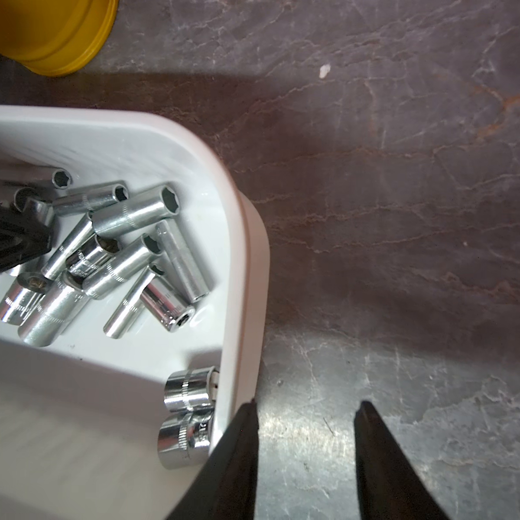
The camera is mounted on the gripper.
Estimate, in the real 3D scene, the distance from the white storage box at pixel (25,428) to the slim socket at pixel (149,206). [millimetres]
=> roughly 141 mm
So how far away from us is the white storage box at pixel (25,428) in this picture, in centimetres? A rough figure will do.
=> roughly 17 cm
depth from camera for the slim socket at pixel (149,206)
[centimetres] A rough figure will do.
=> roughly 17 cm
